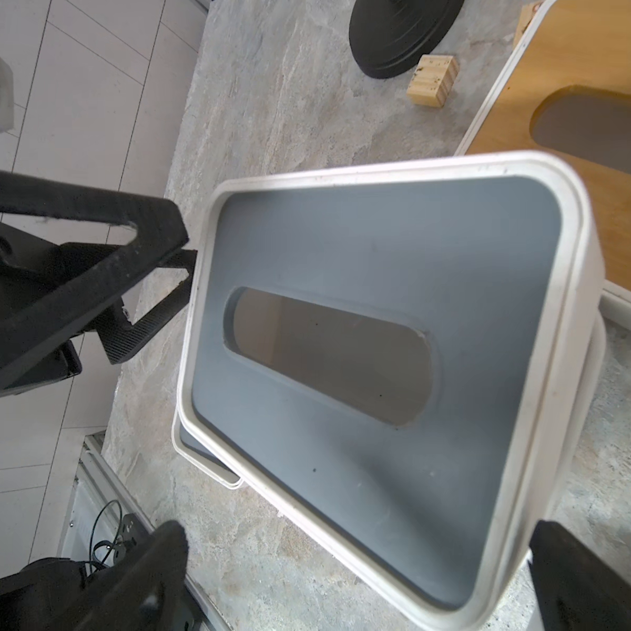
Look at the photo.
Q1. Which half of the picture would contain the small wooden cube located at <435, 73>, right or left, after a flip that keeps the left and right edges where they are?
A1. right

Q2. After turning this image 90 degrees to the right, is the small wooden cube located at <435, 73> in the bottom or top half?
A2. bottom

